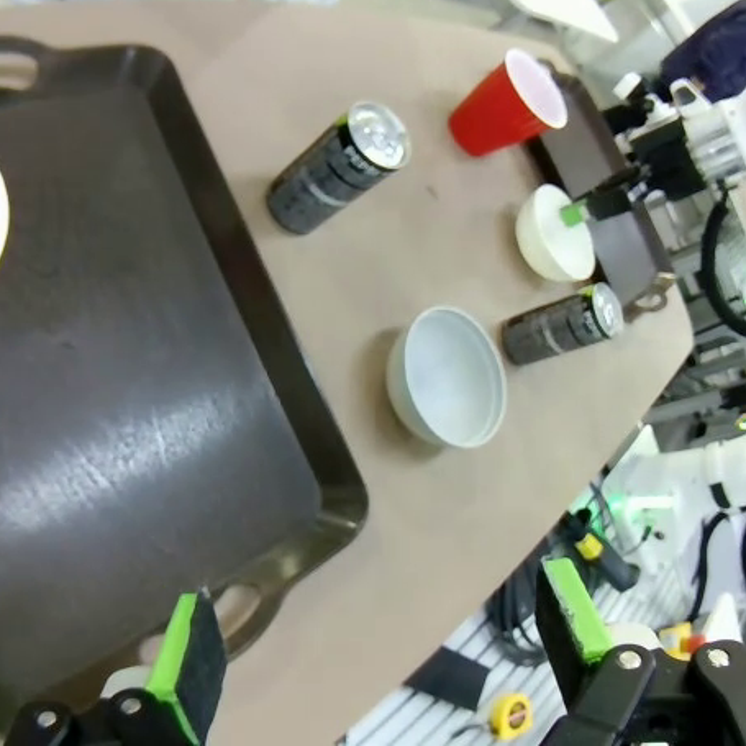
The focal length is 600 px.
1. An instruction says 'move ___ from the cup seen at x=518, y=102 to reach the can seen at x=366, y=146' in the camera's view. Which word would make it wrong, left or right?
right
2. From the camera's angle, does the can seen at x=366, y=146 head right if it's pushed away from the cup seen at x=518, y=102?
no
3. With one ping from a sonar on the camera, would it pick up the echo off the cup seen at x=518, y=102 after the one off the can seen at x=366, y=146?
yes
